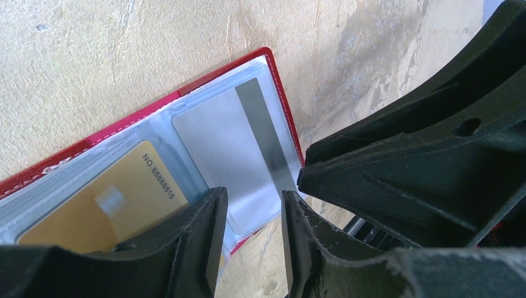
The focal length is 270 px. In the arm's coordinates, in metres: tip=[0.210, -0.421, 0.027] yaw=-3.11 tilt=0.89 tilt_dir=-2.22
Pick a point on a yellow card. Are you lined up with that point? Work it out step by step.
Yellow card: at (132, 197)
Spot straight below the gripper: (238, 186)
Gap right in the picture ≈ -0.061 m
Gap up in the picture ≈ 0.013 m, after correcting for the viewing angle (in raw pixels, the point is below the landing spot)
Picture right, in the arm's axes = (cos(yaw), sin(yaw)) = (cos(-3.11), sin(-3.11)) = (-1.000, -0.032)
Picture up, in the arm's axes = (-sin(yaw), cos(yaw)) = (0.032, -1.000)
Move = gap right * picture right + gap up * picture up = -0.061 * (-1.000, -0.032) + 0.013 * (0.032, -1.000) = (0.061, -0.011) m
Target = tip + move = (0.210, -0.421) + (0.061, -0.011) = (0.271, -0.432) m
Distance to move = sqrt(0.061^2 + (-0.011)^2) = 0.062 m
Lined up (within 0.02 m)? 0.062 >= 0.02, so no
